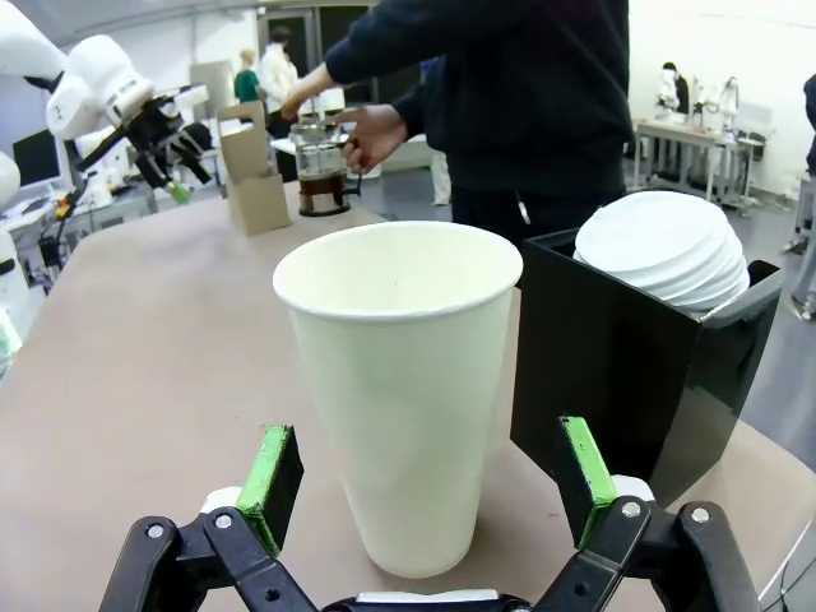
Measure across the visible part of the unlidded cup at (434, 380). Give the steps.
True span ≈ 13.8 cm
Edge pixels: (380, 223), (478, 506)
Span in the image = √((478 - 380)² + (506 - 223)²) = 299 px
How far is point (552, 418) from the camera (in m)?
0.255
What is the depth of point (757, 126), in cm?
392.7
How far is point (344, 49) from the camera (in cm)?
57.8
